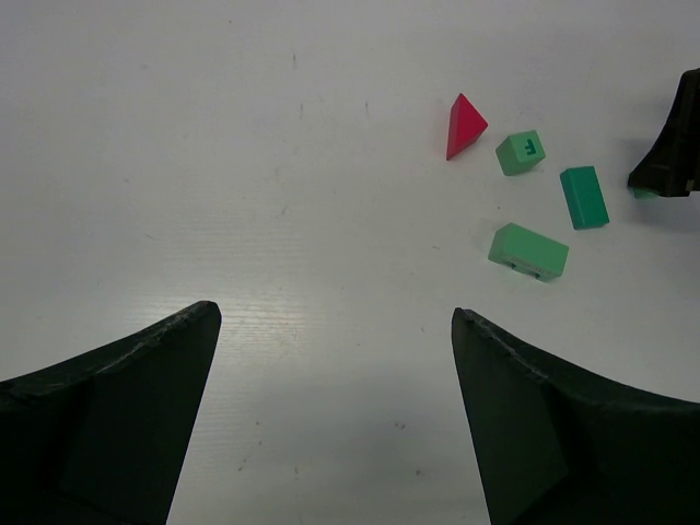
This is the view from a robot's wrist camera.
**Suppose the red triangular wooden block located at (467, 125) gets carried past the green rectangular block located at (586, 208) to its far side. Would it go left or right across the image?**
Right.

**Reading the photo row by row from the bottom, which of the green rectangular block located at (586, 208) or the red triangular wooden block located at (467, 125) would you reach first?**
The green rectangular block.

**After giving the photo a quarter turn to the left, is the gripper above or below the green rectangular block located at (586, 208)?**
Below.

